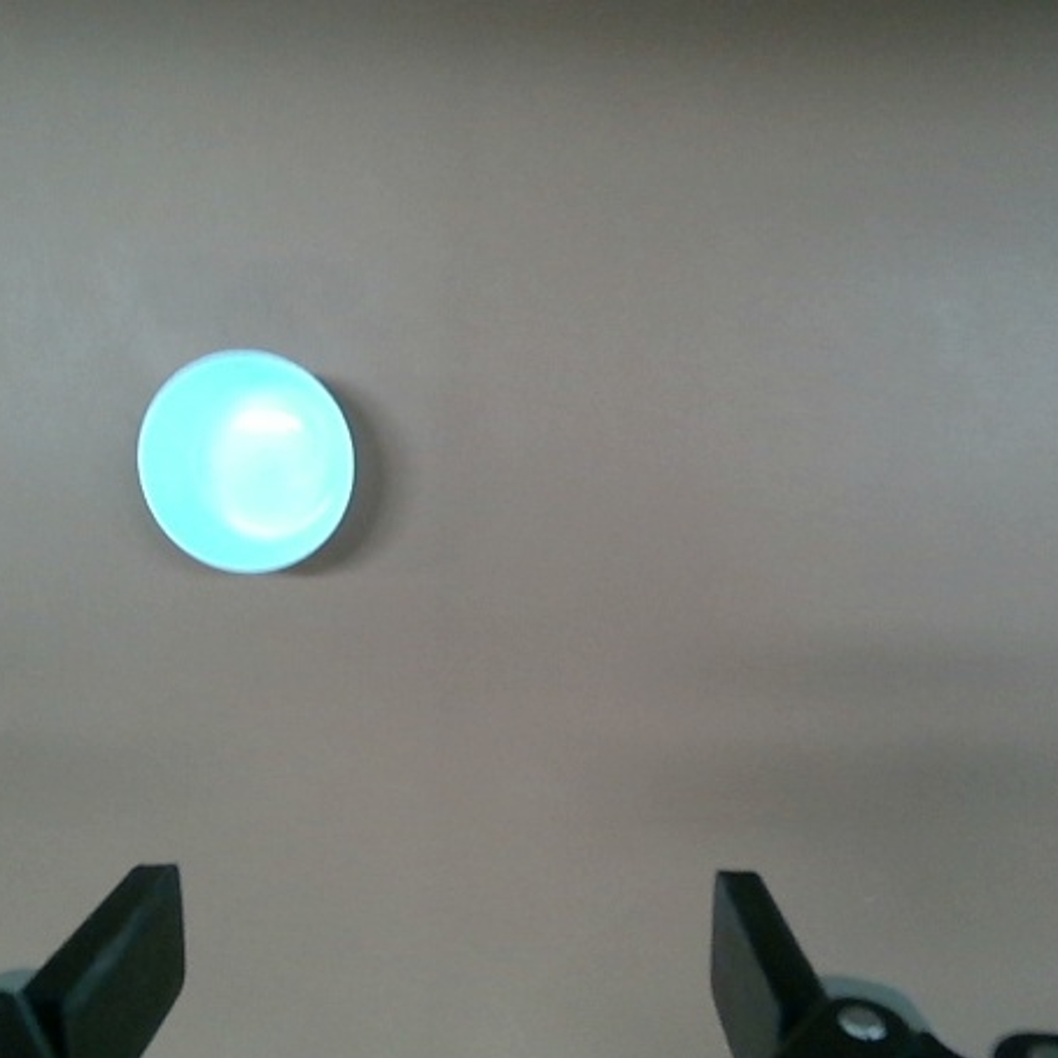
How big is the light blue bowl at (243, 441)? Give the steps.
Actual size ≈ 12.4 cm
Edges: (245, 350), (245, 572)
Apparent size = 572 − 350 = 222 px
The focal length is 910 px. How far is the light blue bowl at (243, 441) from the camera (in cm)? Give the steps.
Depth = focal length × actual size ÷ apparent size = 910 × 12.4 ÷ 222 = 50.8 cm
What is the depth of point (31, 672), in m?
0.549
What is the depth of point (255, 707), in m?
0.549
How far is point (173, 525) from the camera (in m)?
0.507
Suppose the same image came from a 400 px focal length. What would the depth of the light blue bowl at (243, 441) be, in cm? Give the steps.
Depth = focal length × actual size ÷ apparent size = 400 × 12.4 ÷ 222 = 22.3 cm
